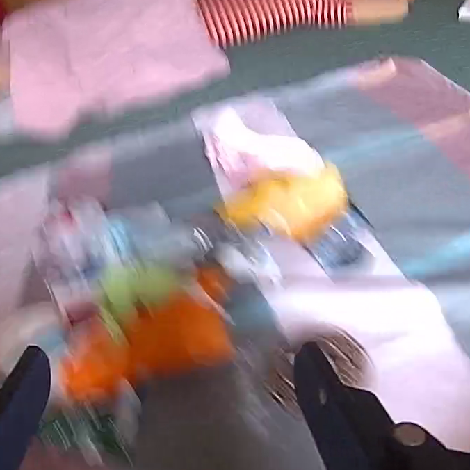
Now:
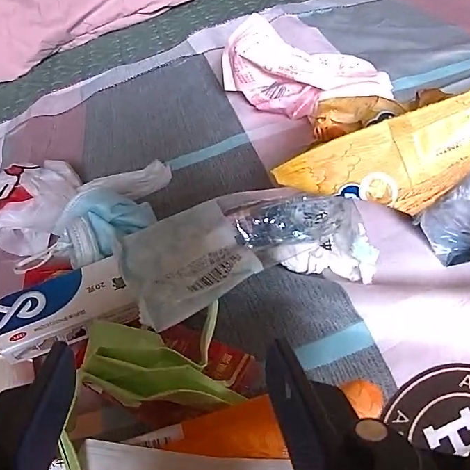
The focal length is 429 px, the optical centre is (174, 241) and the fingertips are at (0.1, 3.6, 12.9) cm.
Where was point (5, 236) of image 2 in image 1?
[51, 244]
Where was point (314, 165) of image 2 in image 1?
[241, 208]
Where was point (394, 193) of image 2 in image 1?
[287, 228]
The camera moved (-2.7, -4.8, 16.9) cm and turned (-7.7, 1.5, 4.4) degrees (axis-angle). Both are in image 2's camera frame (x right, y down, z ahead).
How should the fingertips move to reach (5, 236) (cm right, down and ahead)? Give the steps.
Match in image 1: (51, 244)
Lens distortion: small
With the camera's turn undone = (51, 244) rotated by (7.7, -1.5, -4.4) degrees = (36, 196)
Shift in y = 196 - 236 = -40 px
Pixels from centre = 196 - 241 = -45 px
Depth = (focal length * move down - pixels from centre * move ahead) / shift = (429 * (-4.8) - (-45) * 16.9) / (-40) = (-2059.2 - (-760.5)) / (-40) = -1298.7 / (-40) = 32.5 cm
Right of the camera ≈ -13.6 cm
Down from the camera ≈ -0.4 cm
Offset = (right, down, depth) - fingertips = (-13.6, -0.4, 32.5) - (0.1, 3.6, 12.9) = (-13.7, -4.0, 19.6) cm
If I closed now, would that point be between the fingertips? no
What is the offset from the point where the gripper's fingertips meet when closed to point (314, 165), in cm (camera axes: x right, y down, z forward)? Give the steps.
Match in image 1: (241, 208)
Lens distortion: too large to triangulate
Depth ≈ 20.5 cm
Right of the camera ≈ 7.0 cm
Down from the camera ≈ -3.8 cm
Offset = (right, down, depth) - fingertips = (7.0, -3.8, 20.5) - (0.1, 3.6, 12.9) = (6.9, -7.4, 7.6) cm
If I closed now, would that point be between the fingertips? no
